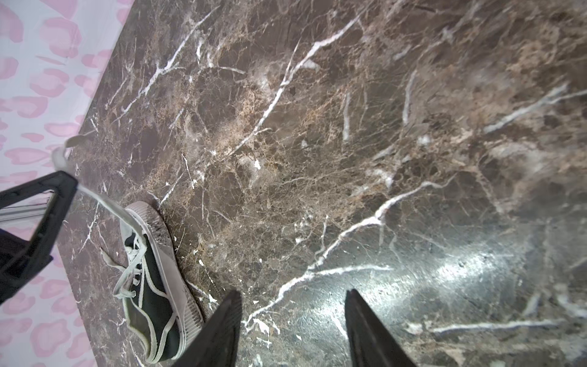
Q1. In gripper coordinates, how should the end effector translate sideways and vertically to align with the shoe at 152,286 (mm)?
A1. left 208 millimeters and down 180 millimeters

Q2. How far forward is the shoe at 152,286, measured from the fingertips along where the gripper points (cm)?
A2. around 15.2 centimeters

